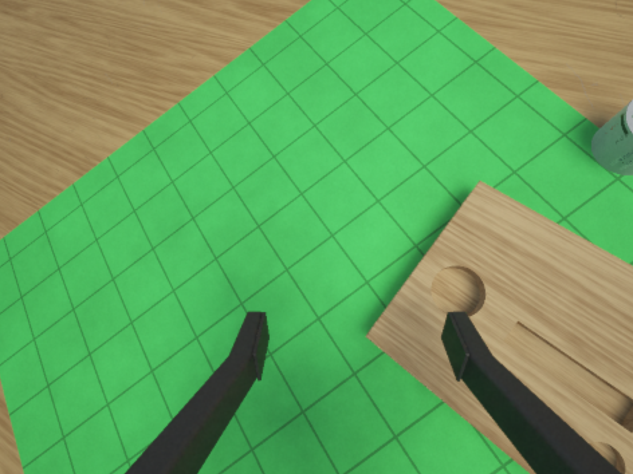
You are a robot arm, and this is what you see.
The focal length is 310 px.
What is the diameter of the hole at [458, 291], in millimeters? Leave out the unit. 26
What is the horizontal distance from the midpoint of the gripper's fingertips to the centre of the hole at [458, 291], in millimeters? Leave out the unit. 48
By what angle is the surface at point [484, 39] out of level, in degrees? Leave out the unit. 7
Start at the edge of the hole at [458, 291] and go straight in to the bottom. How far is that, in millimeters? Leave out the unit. 12
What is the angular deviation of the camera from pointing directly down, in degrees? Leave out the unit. 19
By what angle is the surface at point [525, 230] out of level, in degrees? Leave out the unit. 0
